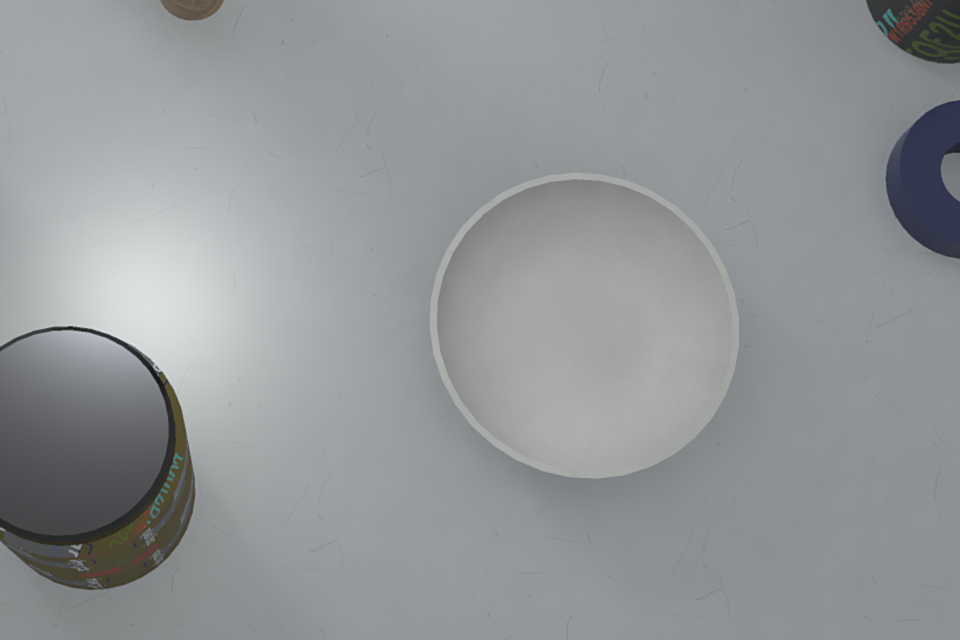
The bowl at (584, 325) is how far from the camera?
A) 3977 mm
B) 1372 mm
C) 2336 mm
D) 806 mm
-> D)
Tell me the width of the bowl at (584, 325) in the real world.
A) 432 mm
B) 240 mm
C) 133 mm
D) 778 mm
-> C)
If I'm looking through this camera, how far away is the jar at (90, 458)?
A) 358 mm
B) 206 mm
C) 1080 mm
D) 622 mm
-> D)
